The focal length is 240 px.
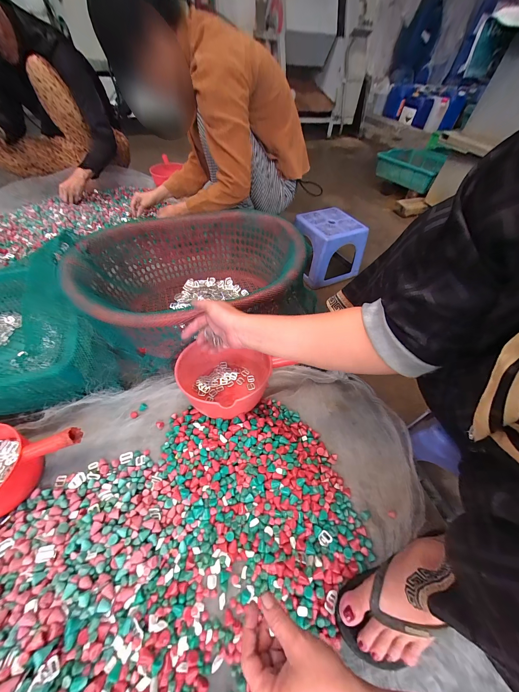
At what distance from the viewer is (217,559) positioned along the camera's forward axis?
388 millimetres

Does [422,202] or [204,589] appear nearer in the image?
[204,589]

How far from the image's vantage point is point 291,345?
33.7cm

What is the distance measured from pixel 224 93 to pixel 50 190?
1.088 metres

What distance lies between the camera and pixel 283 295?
0.522 metres

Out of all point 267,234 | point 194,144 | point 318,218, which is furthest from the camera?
point 318,218

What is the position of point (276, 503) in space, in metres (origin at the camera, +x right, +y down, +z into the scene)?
(0.029, 0.275, 0.427)

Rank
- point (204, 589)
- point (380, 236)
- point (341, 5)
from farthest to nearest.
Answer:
point (341, 5) > point (380, 236) > point (204, 589)

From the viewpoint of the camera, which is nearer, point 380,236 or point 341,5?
point 380,236

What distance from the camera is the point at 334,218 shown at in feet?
3.235

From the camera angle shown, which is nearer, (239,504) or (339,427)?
(239,504)

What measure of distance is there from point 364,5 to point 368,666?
279.7cm

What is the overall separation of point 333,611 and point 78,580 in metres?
0.357

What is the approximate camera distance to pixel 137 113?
90.2 centimetres

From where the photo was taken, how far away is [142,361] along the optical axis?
21.77 inches

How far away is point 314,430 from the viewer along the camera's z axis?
51.3 cm

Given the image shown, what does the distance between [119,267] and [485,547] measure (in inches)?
32.47

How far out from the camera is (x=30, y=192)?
1132 mm

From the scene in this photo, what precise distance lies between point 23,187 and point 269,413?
59.36 inches

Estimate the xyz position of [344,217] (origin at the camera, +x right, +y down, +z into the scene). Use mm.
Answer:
(348, -522, 996)

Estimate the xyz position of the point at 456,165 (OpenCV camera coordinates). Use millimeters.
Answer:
(1009, -928, 1254)

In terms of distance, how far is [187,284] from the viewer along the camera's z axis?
0.753 metres

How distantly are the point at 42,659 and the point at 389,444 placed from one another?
578 millimetres
